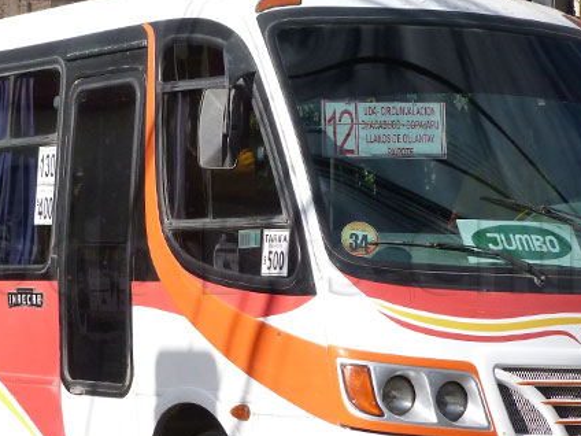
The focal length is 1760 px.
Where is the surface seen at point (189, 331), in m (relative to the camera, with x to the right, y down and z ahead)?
(-0.47, 0.53, 8.18)

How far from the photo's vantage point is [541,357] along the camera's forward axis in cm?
730

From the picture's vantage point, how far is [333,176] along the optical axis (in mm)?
7684

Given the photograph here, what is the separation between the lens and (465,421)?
7164 mm

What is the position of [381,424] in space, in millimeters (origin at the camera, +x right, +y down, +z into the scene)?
(370, 838, 7132)

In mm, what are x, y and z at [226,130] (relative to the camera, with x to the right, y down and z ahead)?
(-283, -387, 7804)

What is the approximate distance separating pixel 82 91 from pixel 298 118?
6.23 feet

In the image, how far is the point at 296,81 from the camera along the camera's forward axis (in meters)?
7.91

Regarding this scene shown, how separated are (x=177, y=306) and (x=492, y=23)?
2017 mm

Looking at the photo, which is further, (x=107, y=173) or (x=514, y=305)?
(x=107, y=173)

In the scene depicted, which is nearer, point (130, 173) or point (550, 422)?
point (550, 422)

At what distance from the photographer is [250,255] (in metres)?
7.88

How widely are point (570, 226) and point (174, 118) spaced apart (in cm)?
199

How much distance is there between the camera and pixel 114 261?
348 inches

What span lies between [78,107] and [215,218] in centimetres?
153

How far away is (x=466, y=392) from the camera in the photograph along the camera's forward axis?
7210 millimetres

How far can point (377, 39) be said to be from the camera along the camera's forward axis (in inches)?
319

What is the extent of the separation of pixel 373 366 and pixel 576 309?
965 mm

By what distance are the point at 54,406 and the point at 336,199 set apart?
241cm

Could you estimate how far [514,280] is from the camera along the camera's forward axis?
7532 millimetres

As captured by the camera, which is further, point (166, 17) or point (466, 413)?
point (166, 17)
